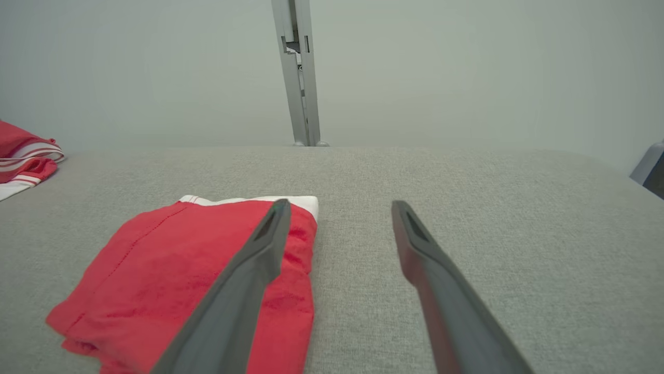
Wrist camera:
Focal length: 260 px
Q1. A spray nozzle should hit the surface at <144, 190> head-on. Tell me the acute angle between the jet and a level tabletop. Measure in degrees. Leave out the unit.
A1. 90

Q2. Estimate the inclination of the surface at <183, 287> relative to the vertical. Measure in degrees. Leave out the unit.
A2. 62

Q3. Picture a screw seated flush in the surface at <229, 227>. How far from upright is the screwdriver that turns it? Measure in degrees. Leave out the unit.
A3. 4

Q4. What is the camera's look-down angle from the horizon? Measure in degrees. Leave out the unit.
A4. 37

